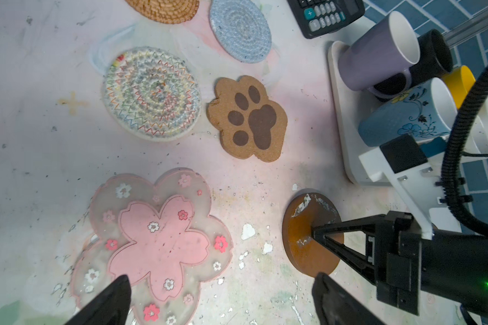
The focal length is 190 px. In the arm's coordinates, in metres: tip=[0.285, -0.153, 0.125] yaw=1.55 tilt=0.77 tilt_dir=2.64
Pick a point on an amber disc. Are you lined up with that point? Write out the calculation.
Amber disc: at (299, 217)
Where the gripper would land if it went straight down: (174, 246)
Offset right in the image ≈ 0.167 m
Offset up in the image ≈ 0.024 m
Image right, in the arm's axes = (cos(yaw), sin(yaw)) = (cos(1.55), sin(1.55)) = (0.021, 1.000)
Image up, in the arm's axes = (-sin(yaw), cos(yaw)) = (-1.000, 0.021)
Move = offset right × image right + offset up × image up = 0.167 × (0.021, 1.000) + 0.024 × (-1.000, 0.021) = (-0.020, 0.168) m
Goal = tip + move = (0.285, -0.153) + (-0.020, 0.168) = (0.265, 0.015) m
Length of the move = √((-0.020)² + 0.168²) = 0.169 m
Lined up (within 0.02 m)? 0.169 ≥ 0.02, so no
